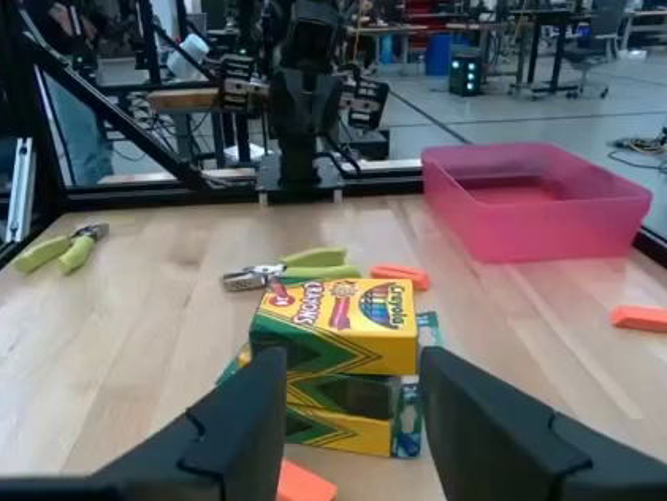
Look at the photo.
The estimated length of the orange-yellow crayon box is 9.2cm.
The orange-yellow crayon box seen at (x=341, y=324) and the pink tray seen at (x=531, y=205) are 30.7cm apart.
